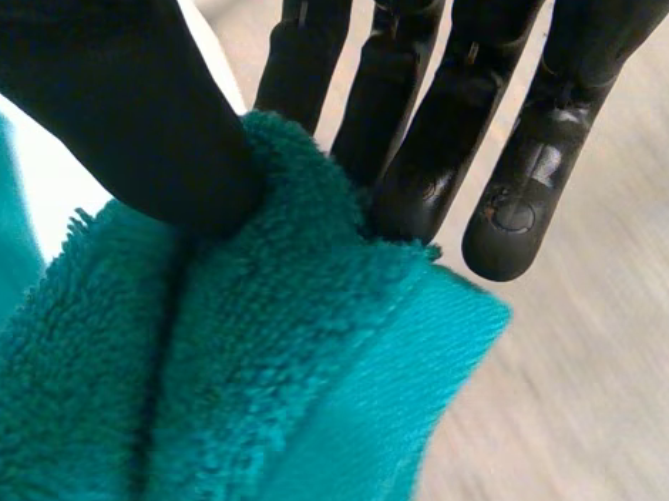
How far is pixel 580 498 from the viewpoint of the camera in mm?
505

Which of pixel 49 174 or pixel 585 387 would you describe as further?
pixel 585 387

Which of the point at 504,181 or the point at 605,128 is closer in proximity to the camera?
the point at 504,181

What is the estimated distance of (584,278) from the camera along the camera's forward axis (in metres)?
0.54

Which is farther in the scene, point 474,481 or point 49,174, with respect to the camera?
point 474,481

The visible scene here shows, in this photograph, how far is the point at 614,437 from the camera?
0.50 meters

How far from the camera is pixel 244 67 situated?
2.606 ft

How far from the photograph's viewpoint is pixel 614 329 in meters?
0.52

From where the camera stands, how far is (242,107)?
2.547ft

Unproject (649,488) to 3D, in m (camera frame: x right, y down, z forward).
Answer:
(0.275, 0.208, 0.484)

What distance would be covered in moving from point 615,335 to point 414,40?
0.46 m

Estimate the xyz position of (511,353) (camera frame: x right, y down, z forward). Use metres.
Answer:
(0.176, 0.103, 0.558)

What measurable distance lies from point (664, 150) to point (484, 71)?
487 mm

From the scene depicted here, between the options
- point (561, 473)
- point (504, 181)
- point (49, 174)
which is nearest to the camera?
point (504, 181)

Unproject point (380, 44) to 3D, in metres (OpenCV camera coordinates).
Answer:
(0.012, -0.054, 0.150)

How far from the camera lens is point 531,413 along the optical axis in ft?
1.76

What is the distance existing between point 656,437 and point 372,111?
18.91 inches

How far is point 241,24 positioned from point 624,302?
624 mm

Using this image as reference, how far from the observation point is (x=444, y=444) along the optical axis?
0.57m

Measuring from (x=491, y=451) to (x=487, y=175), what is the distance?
0.28 metres

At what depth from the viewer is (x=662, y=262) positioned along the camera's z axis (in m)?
0.52

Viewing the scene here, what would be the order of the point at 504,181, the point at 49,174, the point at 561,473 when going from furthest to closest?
the point at 561,473 → the point at 49,174 → the point at 504,181

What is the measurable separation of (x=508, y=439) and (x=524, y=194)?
0.47 m
